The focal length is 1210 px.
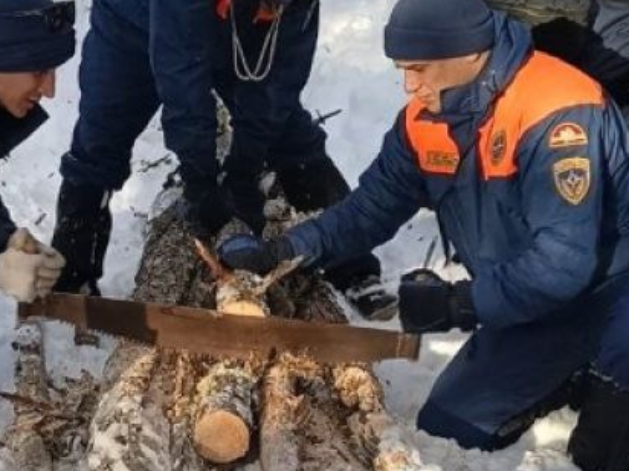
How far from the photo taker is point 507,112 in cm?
351

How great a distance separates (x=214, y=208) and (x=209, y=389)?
3.53 ft

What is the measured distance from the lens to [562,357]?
12.3ft

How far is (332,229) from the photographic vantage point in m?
3.98

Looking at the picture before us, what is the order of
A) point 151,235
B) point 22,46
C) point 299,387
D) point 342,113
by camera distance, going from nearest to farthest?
point 22,46 < point 299,387 < point 151,235 < point 342,113

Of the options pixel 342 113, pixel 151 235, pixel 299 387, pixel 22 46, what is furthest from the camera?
pixel 342 113

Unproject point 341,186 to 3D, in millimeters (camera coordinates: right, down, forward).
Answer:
(105, -194, 4812)

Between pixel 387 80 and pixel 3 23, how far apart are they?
145 inches

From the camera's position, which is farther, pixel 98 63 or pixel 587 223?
pixel 98 63

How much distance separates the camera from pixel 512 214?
12.0ft

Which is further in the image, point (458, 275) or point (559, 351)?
point (458, 275)

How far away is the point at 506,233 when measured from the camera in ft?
12.2

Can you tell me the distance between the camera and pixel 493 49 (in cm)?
350

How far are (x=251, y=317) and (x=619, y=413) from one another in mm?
1098

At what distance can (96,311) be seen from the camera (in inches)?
150

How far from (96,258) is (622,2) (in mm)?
2466

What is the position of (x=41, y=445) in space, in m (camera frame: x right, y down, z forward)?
(-0.76, 0.59, 3.38)

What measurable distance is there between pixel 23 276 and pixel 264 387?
0.79m

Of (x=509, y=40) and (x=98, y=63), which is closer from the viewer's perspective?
(x=509, y=40)

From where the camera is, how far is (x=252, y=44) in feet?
13.9

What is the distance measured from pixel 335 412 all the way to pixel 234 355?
351 mm

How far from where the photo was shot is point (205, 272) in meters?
4.29

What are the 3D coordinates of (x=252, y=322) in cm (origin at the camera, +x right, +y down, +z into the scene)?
(-19, 26, 368)
